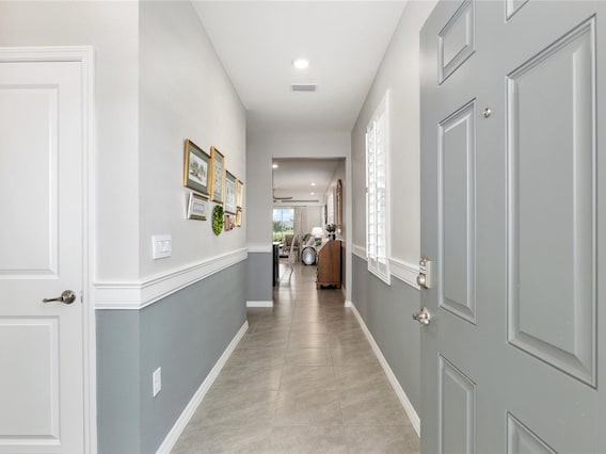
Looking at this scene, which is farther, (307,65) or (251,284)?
(251,284)

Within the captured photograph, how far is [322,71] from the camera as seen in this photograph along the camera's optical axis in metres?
3.15

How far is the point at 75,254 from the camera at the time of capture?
1.58 m

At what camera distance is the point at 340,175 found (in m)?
6.39

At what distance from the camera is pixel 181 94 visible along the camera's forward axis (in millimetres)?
2060

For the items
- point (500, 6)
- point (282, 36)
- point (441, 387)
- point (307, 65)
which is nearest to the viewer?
point (500, 6)

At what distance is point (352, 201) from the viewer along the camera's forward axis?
4.95m

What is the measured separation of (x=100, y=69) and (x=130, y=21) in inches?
9.8

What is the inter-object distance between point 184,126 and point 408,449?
7.19 feet

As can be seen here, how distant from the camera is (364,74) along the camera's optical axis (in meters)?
3.19

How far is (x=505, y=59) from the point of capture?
2.56 ft

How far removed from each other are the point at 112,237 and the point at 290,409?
154 centimetres

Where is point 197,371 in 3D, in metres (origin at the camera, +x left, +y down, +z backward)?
(0.70, 0.96, -2.36)

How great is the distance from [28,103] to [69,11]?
45 cm

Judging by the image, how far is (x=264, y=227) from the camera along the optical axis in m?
5.24

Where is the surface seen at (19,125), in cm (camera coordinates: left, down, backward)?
(126, -45, -160)

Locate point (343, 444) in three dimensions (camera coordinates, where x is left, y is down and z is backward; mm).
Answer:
(-219, 1187, -1920)

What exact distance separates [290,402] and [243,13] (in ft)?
8.45

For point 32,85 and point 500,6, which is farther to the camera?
point 32,85

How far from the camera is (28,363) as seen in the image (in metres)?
1.60

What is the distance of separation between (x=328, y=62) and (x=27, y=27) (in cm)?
205

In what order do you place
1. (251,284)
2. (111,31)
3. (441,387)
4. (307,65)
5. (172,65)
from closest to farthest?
1. (441,387)
2. (111,31)
3. (172,65)
4. (307,65)
5. (251,284)

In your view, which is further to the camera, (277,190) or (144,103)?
(277,190)
